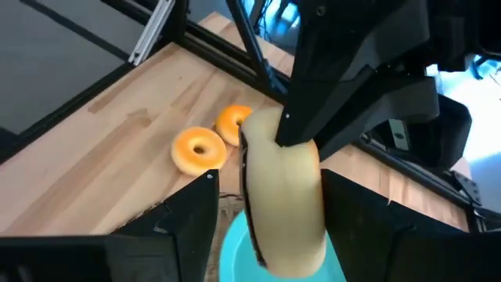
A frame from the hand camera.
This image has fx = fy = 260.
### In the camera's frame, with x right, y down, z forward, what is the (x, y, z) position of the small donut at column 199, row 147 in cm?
[-7.9, 1.4, 40.5]

